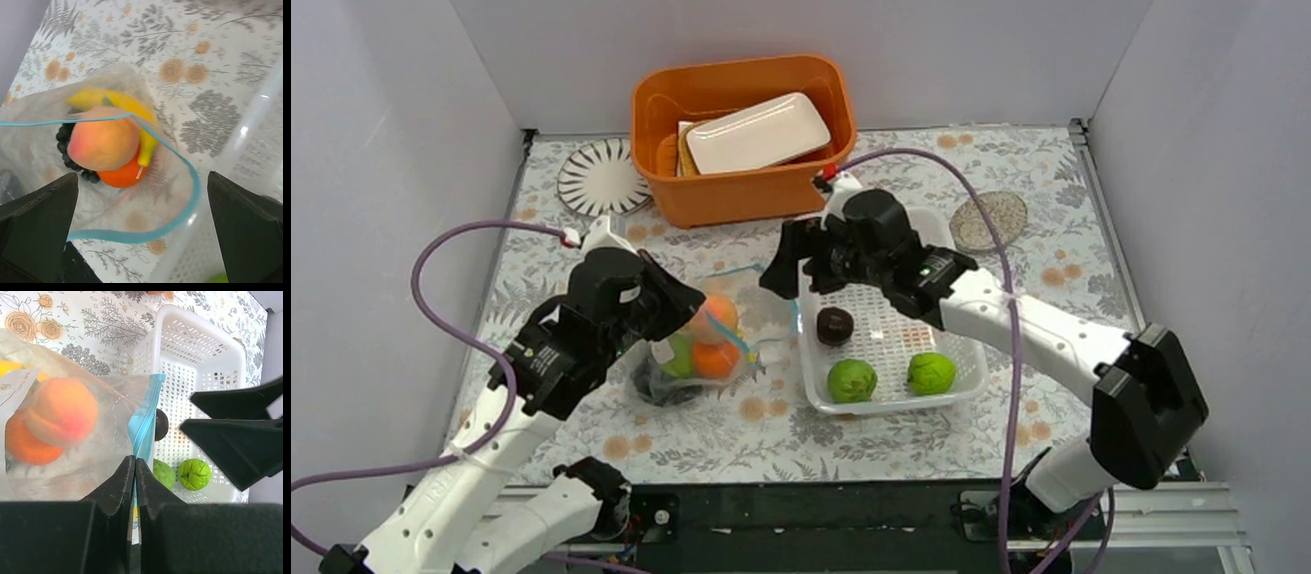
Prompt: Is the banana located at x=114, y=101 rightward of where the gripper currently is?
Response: no

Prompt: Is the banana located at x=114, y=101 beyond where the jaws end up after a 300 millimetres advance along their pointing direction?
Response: no

